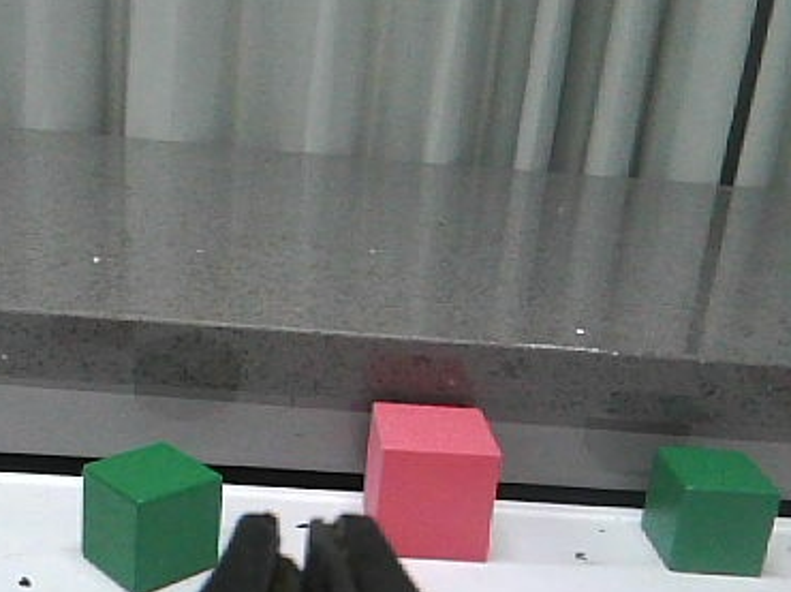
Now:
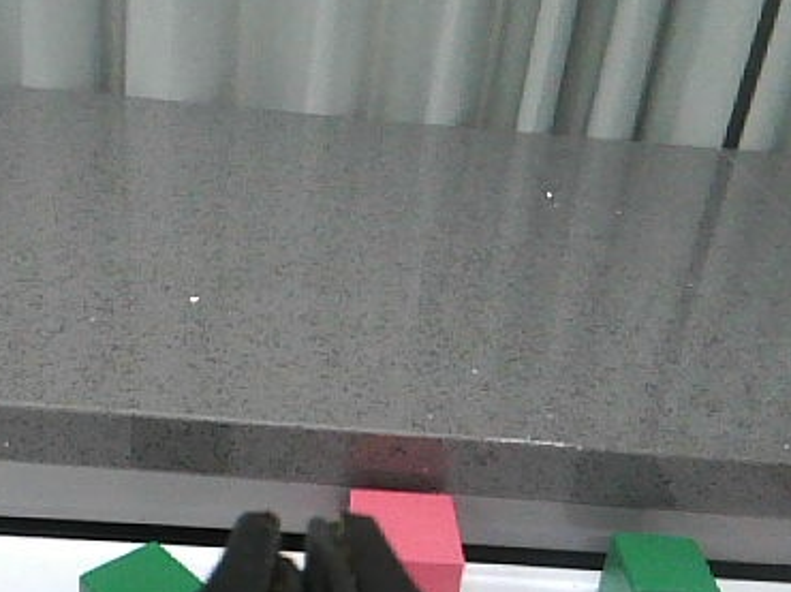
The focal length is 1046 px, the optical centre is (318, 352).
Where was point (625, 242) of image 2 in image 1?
[635, 233]
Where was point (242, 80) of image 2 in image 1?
[241, 123]
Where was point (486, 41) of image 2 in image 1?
[481, 82]
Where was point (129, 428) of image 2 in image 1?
[135, 337]
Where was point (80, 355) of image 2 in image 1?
[83, 281]
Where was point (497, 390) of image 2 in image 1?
[522, 315]
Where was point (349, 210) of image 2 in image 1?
[354, 206]
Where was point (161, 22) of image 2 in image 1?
[162, 62]
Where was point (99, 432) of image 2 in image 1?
[103, 343]
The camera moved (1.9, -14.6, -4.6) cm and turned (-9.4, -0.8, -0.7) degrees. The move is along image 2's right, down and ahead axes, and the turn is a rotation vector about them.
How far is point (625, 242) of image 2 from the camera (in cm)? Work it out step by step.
In image 1: (635, 233)
Lens distortion: small
Without the rotation = (635, 233) rotated by (9.4, 0.8, 0.7) degrees = (664, 57)
Disparity in y = 57 − 242 = -185 px
Pixels from centre = 57 − 352 = -295 px
Depth = (focal length × move down − pixels from centre × move ahead) / disparity = (1046 × (-14.6) − (-295) × (-4.6)) / (-185) = (-15271.6 − 1357) / (-185) = -16628.6 / (-185) = 89.9 cm
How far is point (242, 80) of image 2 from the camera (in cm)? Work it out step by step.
In image 1: (241, 123)
Lens distortion: small
Without the rotation = (241, 123) rotated by (9.4, 0.8, 0.7) degrees = (256, -66)
Disparity in y = -66 − 80 = -146 px
Pixels from centre = -66 − 352 = -418 px
Depth = (focal length × move down − pixels from centre × move ahead) / disparity = (1046 × (-14.6) − (-418) × (-4.6)) / (-146) = (-15271.6 − 1922.8) / (-146) = -17194.4 / (-146) = 117.8 cm
